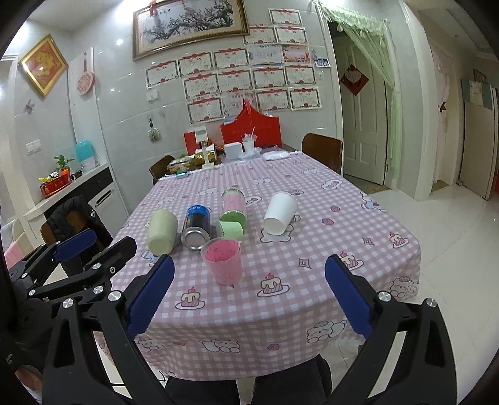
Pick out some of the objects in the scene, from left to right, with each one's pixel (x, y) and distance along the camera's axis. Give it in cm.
brown wooden chair: [159, 169], 106.6 cm
blue beverage can: [195, 233], 39.2 cm
pink plastic cup: [222, 256], 34.2 cm
white tissue box: [233, 150], 111.8 cm
pale green cup: [233, 230], 38.9 cm
pink and green can: [234, 208], 43.4 cm
white paper cup: [248, 145], 112.0 cm
white paper cup: [282, 206], 42.6 cm
brown wooden chair: [327, 150], 98.4 cm

